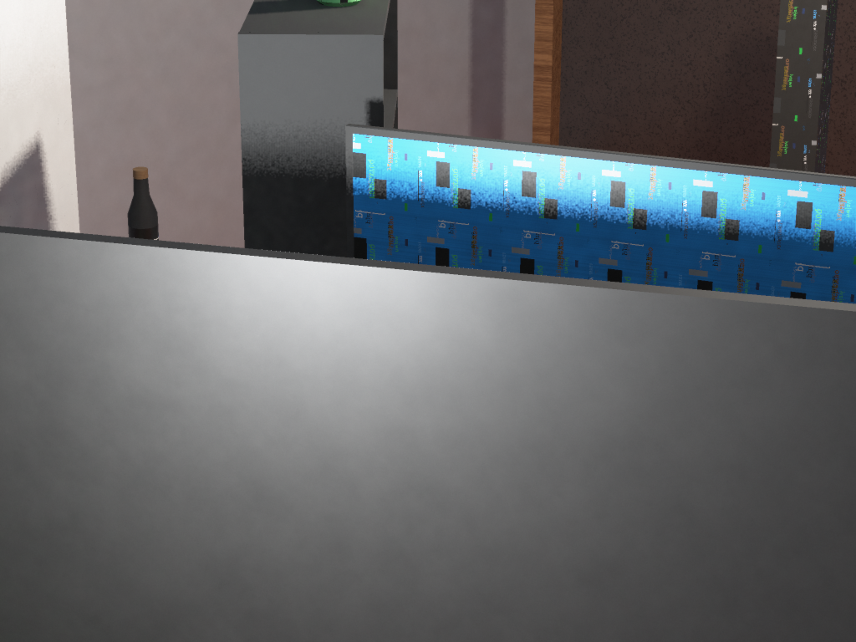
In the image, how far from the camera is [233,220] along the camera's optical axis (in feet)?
19.266

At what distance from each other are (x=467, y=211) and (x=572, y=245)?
4.92 inches

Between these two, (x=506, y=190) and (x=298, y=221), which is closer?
(x=506, y=190)

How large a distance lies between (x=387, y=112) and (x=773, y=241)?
0.779m

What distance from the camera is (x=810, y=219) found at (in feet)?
6.881

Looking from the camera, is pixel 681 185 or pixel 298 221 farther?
pixel 298 221

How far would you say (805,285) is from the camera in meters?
2.124

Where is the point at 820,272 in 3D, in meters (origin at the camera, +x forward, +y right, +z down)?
(2.113, 0.414, -0.051)

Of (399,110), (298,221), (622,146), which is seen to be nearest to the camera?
(298,221)

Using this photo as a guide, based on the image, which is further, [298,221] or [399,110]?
[399,110]

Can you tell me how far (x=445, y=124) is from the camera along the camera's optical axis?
21.335ft

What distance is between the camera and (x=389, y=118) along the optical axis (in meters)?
2.714

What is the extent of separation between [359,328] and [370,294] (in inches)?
1.48

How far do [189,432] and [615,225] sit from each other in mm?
515

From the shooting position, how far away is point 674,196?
2143 mm

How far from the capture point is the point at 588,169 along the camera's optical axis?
2168 mm

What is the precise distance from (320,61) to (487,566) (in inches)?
25.95

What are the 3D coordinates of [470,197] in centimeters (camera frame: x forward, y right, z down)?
(222.9, 4.7, -13.7)

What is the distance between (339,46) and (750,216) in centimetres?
53.0

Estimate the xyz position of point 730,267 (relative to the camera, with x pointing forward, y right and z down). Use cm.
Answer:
(214.7, 32.4, -5.8)

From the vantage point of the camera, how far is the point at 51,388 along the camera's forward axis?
2074 millimetres

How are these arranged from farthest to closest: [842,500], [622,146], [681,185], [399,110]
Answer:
1. [622,146]
2. [399,110]
3. [681,185]
4. [842,500]

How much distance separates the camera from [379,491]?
201.5 centimetres
